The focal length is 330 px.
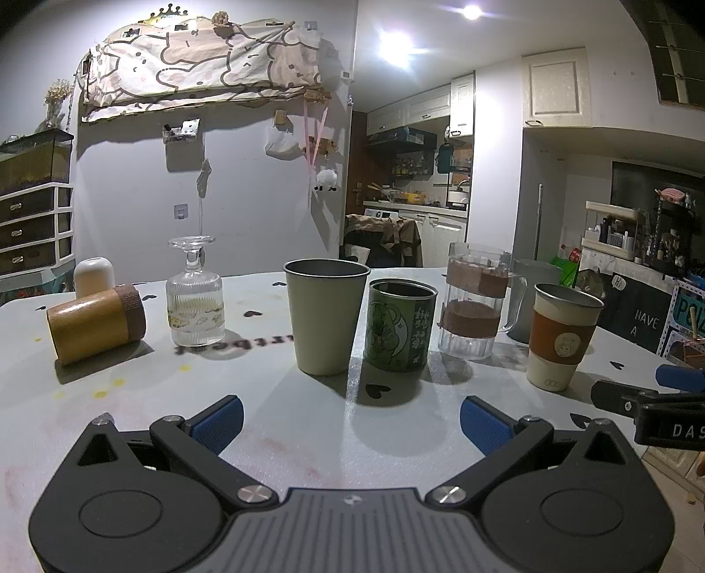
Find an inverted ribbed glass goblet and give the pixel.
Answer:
(194, 299)

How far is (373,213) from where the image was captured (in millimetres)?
3121

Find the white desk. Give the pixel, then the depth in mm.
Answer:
[309, 441], 228 mm

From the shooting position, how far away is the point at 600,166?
141.5 cm

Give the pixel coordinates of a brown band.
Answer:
[133, 313]

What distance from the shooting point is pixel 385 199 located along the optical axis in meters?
3.166

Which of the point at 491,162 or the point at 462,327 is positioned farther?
the point at 491,162

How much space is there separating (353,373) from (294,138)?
1118 mm

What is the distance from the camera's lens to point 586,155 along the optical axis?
1.482m

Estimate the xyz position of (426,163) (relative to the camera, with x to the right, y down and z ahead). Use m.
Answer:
(0.747, -1.585, 2.959)

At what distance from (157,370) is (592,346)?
596 mm

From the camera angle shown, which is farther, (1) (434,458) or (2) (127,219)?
(2) (127,219)

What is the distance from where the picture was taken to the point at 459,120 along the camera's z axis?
1.908 meters

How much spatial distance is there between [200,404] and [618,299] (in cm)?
171.5

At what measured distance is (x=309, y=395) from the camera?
0.285 metres

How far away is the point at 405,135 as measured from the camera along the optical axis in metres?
2.658

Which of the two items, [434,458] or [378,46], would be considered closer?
[434,458]

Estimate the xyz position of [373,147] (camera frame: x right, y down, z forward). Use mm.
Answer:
(239, -1862, 3157)

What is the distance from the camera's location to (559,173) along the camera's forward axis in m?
1.661

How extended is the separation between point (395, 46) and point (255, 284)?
6.357 feet
